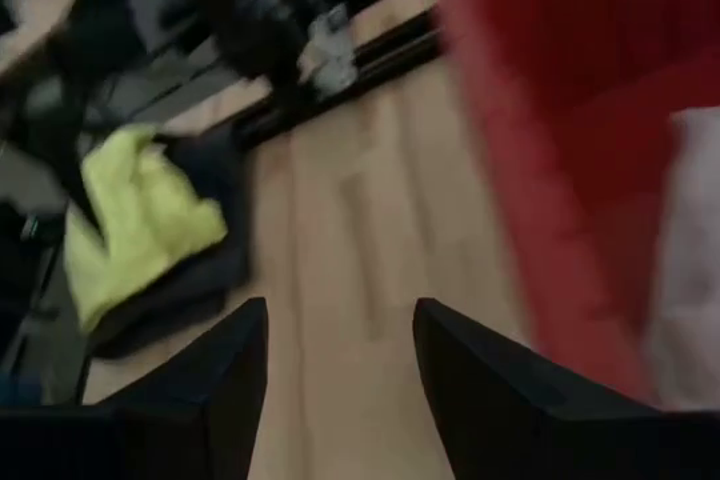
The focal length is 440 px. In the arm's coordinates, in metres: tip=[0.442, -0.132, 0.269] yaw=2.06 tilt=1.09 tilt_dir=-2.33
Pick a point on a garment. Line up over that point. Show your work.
Garment: pixel (160, 224)
Going straight down, the gripper lands at: (518, 473)
Error right in the image ≈ -0.301 m
Error up in the image ≈ 0.269 m
Image right, in the arm's axes = (cos(yaw), sin(yaw)) = (cos(2.06), sin(2.06)) = (-0.470, 0.883)
Image up, in the arm's axes = (-sin(yaw), cos(yaw)) = (-0.883, -0.470)
Move = error right × image right + error up × image up = -0.301 × (-0.470, 0.883) + 0.269 × (-0.883, -0.470) = (-0.096, -0.392) m
Target = tip + move = (0.442, -0.132) + (-0.096, -0.392) = (0.346, -0.524) m
Distance to move = √((-0.096)² + (-0.392)²) = 0.404 m
Lined up before the move (within 0.02 m)? 0.404 ≥ 0.02, so no
